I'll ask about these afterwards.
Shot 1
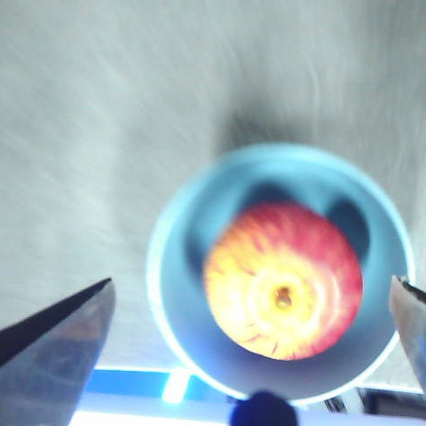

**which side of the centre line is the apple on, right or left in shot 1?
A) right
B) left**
A) right

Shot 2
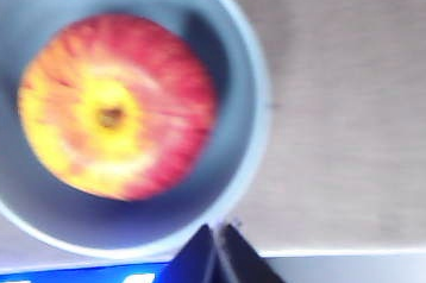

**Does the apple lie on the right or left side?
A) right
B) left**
B) left

